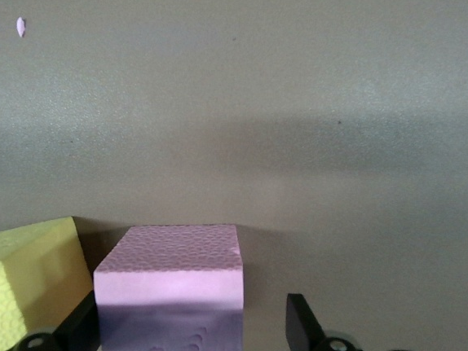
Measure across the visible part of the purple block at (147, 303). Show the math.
Actual span ≈ 5.9 cm
Opposite edges: (97, 303), (242, 303)
Apparent span = 242 − 97 = 145 px
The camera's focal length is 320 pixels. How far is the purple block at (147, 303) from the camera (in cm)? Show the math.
Depth = focal length × actual span ÷ apparent span = 320 × 5.9 ÷ 145 = 13.0 cm
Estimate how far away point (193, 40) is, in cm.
16.4
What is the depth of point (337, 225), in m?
0.183
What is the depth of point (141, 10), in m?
0.162
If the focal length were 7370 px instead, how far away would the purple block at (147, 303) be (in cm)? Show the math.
Depth = focal length × actual span ÷ apparent span = 7370 × 5.9 ÷ 145 = 299.9 cm
